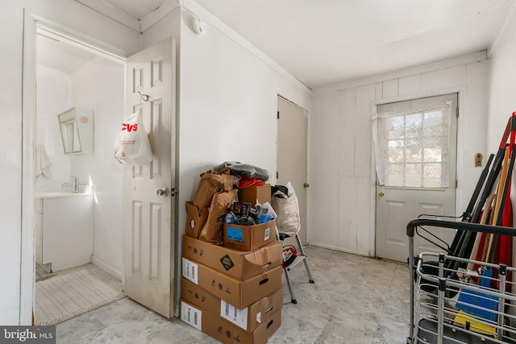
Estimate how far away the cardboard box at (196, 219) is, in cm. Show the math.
Endpoints: (192, 201), (192, 237)
True span ≈ 27.9 cm
Apparent span = 237 − 201 = 36 px
Focal length ≈ 230 px
Depth = focal length × true span ÷ apparent span = 230 × 27.9 ÷ 36 = 178.2 cm
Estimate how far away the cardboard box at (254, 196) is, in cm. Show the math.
Endpoints: (238, 200), (271, 192)
True span ≈ 28.1 cm
Apparent span = √((271 − 238)² + (200 − 192)²) = 34 px
Depth = focal length × true span ÷ apparent span = 230 × 28.1 ÷ 34 = 190.1 cm
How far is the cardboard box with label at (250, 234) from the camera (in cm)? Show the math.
Endpoints: (223, 238), (275, 234)
True span ≈ 36.7 cm
Apparent span = √((275 − 223)² + (238 − 234)²) = 52 px
Depth = focal length × true span ÷ apparent span = 230 × 36.7 ÷ 52 = 162.3 cm
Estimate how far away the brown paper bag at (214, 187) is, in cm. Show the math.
Endpoints: (193, 204), (232, 175)
True span ≈ 37.2 cm
Apparent span = √((232 − 193)² + (204 − 175)²) = 49 px
Depth = focal length × true span ÷ apparent span = 230 × 37.2 ÷ 49 = 174.6 cm
